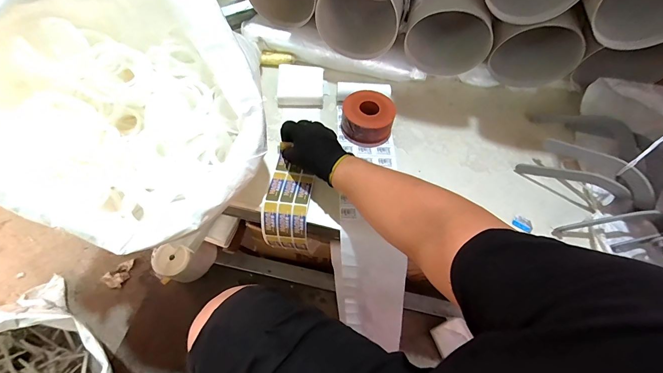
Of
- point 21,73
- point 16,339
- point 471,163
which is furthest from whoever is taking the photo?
point 16,339

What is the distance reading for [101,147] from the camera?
0.457 meters

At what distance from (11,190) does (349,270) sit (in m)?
0.452

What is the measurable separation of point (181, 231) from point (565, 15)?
72.8 centimetres

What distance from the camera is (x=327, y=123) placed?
61.9 centimetres

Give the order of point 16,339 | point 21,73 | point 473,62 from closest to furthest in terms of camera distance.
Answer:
point 21,73
point 473,62
point 16,339

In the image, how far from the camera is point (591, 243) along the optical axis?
50.5cm

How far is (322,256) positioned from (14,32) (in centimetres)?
71.2

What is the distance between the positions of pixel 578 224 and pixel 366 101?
413mm

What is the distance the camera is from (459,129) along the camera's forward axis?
2.057 feet

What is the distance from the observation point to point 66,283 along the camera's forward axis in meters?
1.018

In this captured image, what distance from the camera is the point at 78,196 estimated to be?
1.359 feet

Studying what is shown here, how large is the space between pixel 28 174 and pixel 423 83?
67.7 centimetres

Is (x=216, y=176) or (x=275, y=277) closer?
(x=216, y=176)

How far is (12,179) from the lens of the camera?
37.3 centimetres

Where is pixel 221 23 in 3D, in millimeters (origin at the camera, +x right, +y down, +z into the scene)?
(-154, -229, 439)

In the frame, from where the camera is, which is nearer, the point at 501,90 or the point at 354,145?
the point at 354,145

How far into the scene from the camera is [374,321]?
1.977 feet

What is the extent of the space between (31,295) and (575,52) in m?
1.490

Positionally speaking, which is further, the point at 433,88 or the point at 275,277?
the point at 275,277

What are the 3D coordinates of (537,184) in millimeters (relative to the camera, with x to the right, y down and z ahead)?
(383, -4, 570)

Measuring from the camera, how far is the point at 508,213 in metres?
0.541

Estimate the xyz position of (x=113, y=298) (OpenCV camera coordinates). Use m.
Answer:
(-0.663, 0.342, 0.972)
